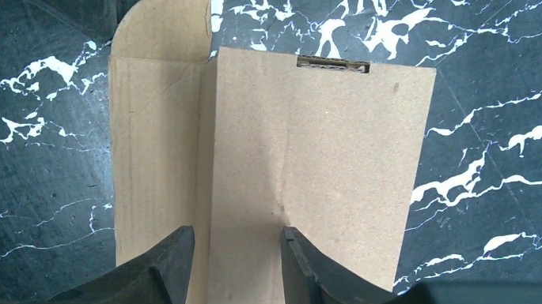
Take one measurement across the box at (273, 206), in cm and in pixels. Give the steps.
Real size ≈ 14.9 cm
Opposite edges: (113, 174), (403, 232)
Size in pixels = sqrt((403 - 113)^2 + (232 - 174)^2) = 296 px
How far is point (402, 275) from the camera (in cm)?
23.0
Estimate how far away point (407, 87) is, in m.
0.14
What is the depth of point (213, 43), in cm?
17.3
